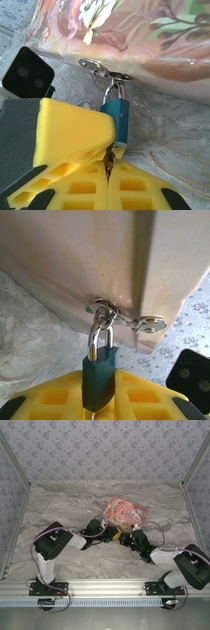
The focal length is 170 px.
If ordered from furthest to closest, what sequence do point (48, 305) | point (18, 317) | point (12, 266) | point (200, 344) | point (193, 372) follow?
point (200, 344), point (193, 372), point (48, 305), point (18, 317), point (12, 266)

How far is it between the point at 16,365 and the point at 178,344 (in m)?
0.579

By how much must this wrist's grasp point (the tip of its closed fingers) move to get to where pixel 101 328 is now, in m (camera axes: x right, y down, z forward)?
(0.002, -0.029, -0.012)

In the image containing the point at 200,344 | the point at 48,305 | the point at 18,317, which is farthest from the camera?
the point at 200,344

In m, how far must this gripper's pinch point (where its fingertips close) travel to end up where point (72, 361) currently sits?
0.125

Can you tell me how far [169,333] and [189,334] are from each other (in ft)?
0.197

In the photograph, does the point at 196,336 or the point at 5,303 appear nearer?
the point at 5,303

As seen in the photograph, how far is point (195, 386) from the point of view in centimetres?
14.3

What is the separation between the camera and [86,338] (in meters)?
0.243

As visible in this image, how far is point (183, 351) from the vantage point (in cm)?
15.9

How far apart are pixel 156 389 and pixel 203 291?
584 mm

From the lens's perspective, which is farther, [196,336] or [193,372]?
[196,336]

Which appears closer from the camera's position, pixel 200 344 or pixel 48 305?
pixel 48 305

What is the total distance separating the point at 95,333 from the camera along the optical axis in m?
0.077

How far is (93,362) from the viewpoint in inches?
2.93

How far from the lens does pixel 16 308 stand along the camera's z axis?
10.0 centimetres

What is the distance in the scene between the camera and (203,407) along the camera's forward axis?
5.31 inches

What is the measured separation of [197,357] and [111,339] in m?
0.100

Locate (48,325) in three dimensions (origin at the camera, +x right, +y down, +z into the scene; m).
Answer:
(-0.046, 0.008, 0.139)

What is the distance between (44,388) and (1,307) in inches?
2.01

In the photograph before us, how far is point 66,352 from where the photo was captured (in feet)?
0.616

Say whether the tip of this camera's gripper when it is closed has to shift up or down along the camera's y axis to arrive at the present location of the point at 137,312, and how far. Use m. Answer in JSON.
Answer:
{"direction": "up", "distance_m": 0.036}

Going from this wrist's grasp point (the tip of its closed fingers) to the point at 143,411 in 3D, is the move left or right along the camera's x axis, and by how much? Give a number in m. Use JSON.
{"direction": "right", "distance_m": 0.017}

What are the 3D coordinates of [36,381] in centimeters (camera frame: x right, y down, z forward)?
(-5.8, 5.7, 14.2)

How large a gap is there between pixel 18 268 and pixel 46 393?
0.057 meters

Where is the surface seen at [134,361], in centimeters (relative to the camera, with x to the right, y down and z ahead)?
(10.7, 17.3, 63.9)

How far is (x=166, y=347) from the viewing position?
60.7cm
